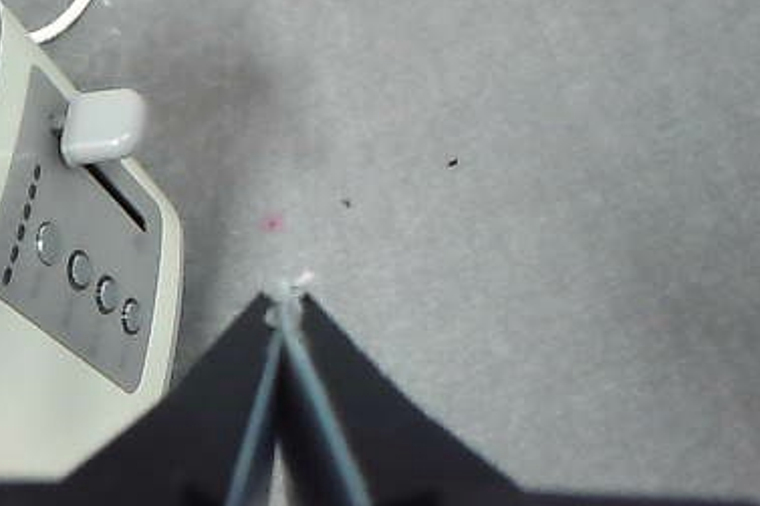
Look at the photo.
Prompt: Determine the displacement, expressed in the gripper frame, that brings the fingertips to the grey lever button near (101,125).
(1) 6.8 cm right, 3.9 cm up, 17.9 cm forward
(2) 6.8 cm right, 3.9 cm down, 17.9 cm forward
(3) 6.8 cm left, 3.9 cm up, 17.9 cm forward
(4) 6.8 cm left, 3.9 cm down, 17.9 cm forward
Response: (4)

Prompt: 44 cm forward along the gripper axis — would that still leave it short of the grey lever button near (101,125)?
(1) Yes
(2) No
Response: (2)

